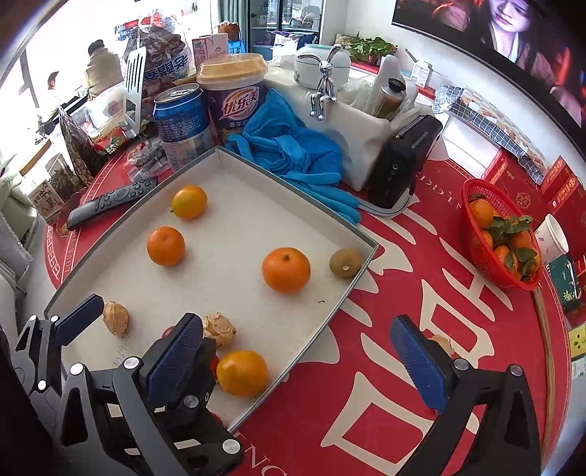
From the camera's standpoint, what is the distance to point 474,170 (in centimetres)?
103.9

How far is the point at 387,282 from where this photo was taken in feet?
0.661

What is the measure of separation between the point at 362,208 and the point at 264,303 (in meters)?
0.149

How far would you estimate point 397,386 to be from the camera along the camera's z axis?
0.151 m

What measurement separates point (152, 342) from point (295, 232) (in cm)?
16.8

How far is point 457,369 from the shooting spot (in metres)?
0.057

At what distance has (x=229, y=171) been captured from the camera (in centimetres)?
24.7

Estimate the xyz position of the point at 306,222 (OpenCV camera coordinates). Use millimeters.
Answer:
(11, -28, 221)

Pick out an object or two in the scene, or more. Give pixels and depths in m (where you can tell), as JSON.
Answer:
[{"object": "paper cup", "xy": [553, 238]}, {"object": "yellow-orange fruit", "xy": [241, 373], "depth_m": 0.126}]

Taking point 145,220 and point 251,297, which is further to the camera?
point 145,220

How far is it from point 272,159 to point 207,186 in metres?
0.081

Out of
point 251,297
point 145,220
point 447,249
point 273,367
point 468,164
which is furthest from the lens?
point 468,164

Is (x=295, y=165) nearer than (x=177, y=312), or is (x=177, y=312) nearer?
(x=177, y=312)

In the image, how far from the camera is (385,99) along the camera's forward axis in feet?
0.520

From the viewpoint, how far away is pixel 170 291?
0.584 feet

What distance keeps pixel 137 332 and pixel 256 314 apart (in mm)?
112

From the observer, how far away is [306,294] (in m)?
0.188

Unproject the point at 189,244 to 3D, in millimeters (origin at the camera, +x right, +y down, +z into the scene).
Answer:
(-103, -7, 204)
